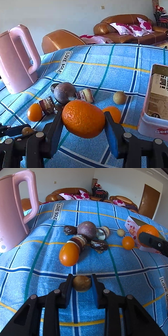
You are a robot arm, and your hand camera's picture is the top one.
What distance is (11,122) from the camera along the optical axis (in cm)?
21.0

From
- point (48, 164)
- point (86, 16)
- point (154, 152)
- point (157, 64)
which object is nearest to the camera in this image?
point (154, 152)

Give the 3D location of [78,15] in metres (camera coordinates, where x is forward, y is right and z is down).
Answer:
(2.044, -0.110, -1.526)

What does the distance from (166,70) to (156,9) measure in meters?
4.041

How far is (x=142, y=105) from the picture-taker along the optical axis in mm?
187

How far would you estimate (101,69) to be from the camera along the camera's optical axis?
29.7 cm

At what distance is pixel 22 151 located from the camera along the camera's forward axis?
59 mm

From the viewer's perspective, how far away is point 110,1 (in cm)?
212.9

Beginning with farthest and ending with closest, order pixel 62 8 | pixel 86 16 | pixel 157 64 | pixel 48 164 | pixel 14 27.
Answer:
pixel 86 16
pixel 62 8
pixel 14 27
pixel 157 64
pixel 48 164

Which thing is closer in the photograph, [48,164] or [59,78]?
[48,164]

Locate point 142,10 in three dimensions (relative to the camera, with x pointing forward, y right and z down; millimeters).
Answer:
(2564, 1921, -2402)

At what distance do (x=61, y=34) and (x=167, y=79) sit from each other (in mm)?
1160

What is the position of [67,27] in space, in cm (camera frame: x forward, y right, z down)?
(208.3, -34.6, -121.8)

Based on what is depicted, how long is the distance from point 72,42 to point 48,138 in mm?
1077

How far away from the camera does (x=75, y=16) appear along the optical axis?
2034 mm

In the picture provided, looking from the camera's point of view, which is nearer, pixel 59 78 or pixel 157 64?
pixel 157 64

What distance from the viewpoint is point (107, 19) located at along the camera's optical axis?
219.6 cm

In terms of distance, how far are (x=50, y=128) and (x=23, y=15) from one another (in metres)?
2.346

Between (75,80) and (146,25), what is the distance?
2.980 metres

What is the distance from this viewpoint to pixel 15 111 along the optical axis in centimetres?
23.4

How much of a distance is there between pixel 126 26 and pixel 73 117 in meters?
2.427

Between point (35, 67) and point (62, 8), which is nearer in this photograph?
point (35, 67)

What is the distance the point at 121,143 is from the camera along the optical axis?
67mm
